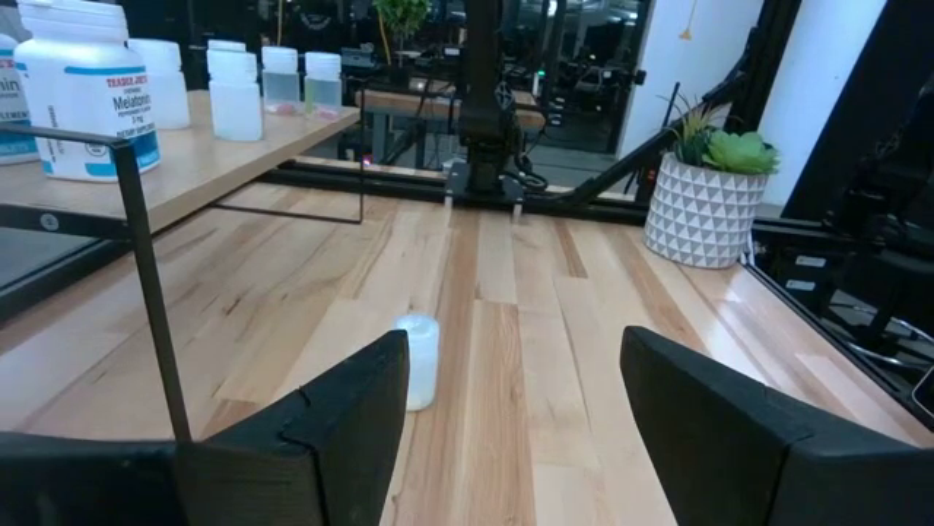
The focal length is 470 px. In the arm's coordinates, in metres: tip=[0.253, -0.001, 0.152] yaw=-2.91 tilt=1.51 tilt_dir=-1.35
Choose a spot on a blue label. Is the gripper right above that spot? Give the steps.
Blue label: pixel (18, 145)
Going straight down, the gripper lands: below the picture
Offset right in the picture ≈ -0.250 m
Offset up in the picture ≈ 0.157 m
Picture right, in the arm's axes = (cos(yaw), sin(yaw)) = (cos(-2.91), sin(-2.91)) = (-0.973, -0.230)
Picture up, in the arm's axes = (-sin(yaw), cos(yaw)) = (0.230, -0.973)
Move = offset right × picture right + offset up × picture up = -0.250 × (-0.973, -0.230) + 0.157 × (0.230, -0.973) = (0.279, -0.095) m
New position = tip + move = (0.253, -0.001) + (0.279, -0.095) = (0.532, -0.096) m
Length of the move = √(0.279² + (-0.095)²) = 0.295 m
Lined up (within 0.02 m)? 0.295 ≥ 0.02, so no
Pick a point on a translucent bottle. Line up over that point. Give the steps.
Translucent bottle: pixel (280, 57)
Going straight down, the gripper lands: below the picture
Offset right in the picture ≈ -0.192 m
Offset up in the picture ≈ 0.374 m
Picture right, in the arm's axes = (cos(yaw), sin(yaw)) = (cos(-2.91), sin(-2.91)) = (-0.973, -0.230)
Picture up, in the arm's axes = (-sin(yaw), cos(yaw)) = (0.230, -0.973)
Move = offset right × picture right + offset up × picture up = -0.192 × (-0.973, -0.230) + 0.374 × (0.230, -0.973) = (0.273, -0.320) m
New position = tip + move = (0.253, -0.001) + (0.273, -0.320) = (0.526, -0.321) m
Length of the move = √(0.273² + (-0.320)²) = 0.421 m
Lined up already (within 0.02 m)? 0.421 ≥ 0.02, so no
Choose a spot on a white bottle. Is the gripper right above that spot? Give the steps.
White bottle: pixel (161, 53)
Going straight down, the gripper lands: below the picture
Offset right in the picture ≈ -0.251 m
Offset up in the picture ≈ 0.291 m
Picture right, in the arm's axes = (cos(yaw), sin(yaw)) = (cos(-2.91), sin(-2.91)) = (-0.973, -0.230)
Picture up, in the arm's axes = (-sin(yaw), cos(yaw)) = (0.230, -0.973)
Move = offset right × picture right + offset up × picture up = -0.251 × (-0.973, -0.230) + 0.291 × (0.230, -0.973) = (0.311, -0.225) m
New position = tip + move = (0.253, -0.001) + (0.311, -0.225) = (0.564, -0.226) m
Length of the move = √(0.311² + (-0.225)²) = 0.384 m
Lined up (within 0.02 m)? 0.384 ≥ 0.02, so no
